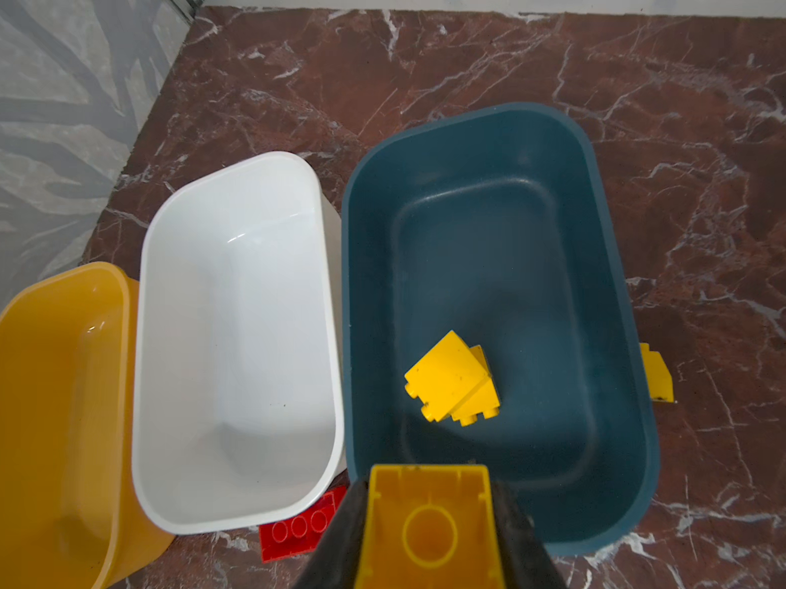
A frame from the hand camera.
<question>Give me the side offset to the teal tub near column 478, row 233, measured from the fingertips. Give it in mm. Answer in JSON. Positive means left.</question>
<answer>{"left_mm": -46}</answer>
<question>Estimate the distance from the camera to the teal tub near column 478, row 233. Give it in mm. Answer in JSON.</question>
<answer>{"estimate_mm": 275}</answer>
